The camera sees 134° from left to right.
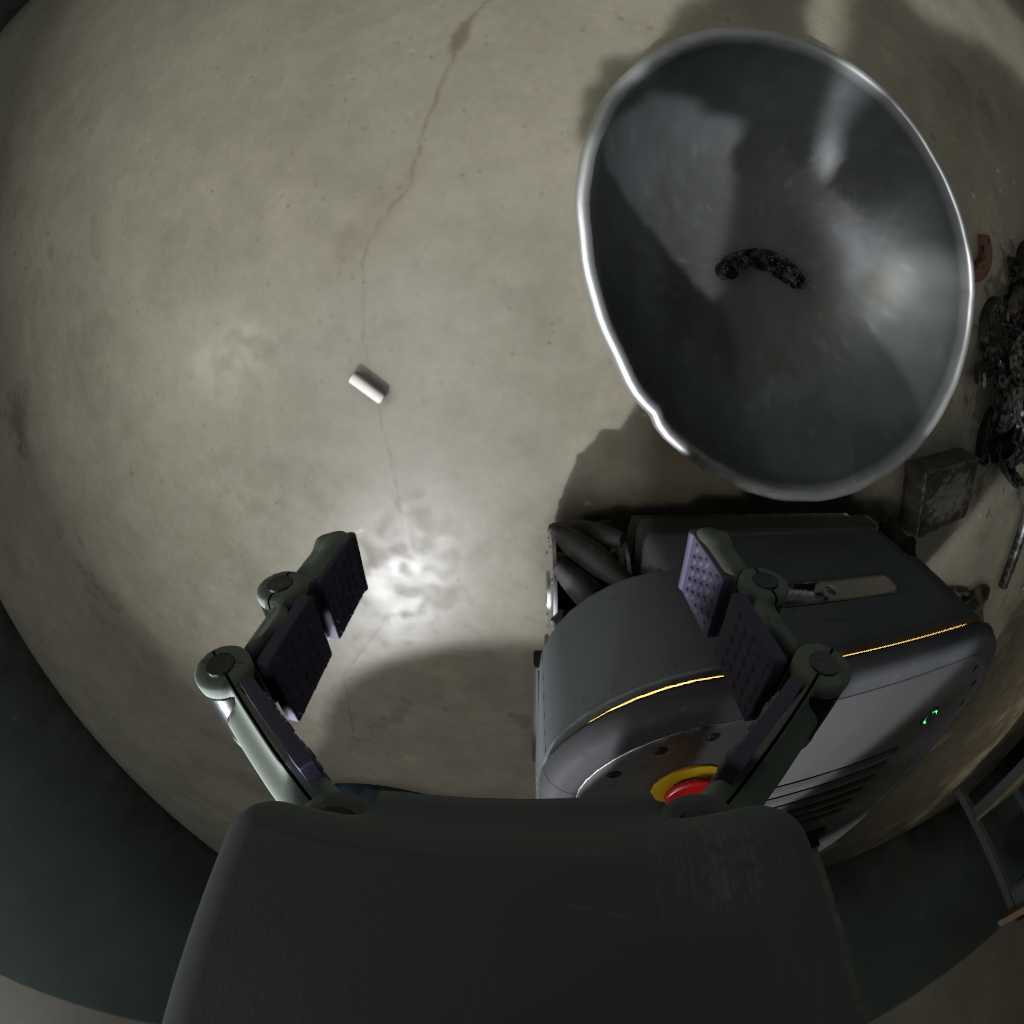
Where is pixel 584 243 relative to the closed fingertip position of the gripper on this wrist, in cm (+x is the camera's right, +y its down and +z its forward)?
(3.7, -16.3, 6.9)

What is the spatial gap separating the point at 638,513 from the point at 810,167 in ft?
1.232

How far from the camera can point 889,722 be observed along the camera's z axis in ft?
0.680

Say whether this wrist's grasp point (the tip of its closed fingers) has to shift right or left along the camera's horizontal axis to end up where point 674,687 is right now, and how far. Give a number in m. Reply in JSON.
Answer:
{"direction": "right", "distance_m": 0.078}

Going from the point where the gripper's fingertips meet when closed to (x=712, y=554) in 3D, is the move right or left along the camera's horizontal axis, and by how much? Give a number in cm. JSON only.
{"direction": "right", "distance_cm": 5.5}

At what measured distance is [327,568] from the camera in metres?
0.116

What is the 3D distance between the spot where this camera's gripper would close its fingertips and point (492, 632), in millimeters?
370

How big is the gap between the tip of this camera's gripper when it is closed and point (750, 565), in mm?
223

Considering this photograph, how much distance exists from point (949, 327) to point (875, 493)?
230mm

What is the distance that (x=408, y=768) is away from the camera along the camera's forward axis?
0.644 metres

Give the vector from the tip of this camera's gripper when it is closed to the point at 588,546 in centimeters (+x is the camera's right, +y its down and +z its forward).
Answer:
(5.6, 1.1, 19.6)

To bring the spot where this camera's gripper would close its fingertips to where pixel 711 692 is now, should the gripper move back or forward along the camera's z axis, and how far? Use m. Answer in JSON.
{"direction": "forward", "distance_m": 0.049}

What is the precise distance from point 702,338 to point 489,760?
0.645m

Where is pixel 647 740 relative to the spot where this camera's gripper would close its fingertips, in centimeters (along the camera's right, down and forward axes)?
(6.6, 10.2, 5.7)

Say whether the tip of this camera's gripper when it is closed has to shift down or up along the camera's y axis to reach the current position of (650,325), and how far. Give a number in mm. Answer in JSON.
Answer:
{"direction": "up", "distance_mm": 157}

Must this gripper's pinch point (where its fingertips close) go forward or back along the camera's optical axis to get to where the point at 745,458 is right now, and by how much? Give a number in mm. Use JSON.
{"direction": "forward", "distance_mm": 157}

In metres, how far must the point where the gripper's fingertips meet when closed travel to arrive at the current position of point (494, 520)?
0.283

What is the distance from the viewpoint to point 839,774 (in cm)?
23.7

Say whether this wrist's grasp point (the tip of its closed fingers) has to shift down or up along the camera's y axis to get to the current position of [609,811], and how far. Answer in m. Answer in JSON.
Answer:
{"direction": "down", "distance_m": 0.023}

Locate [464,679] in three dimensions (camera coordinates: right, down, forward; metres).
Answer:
(-0.060, 0.213, 0.526)
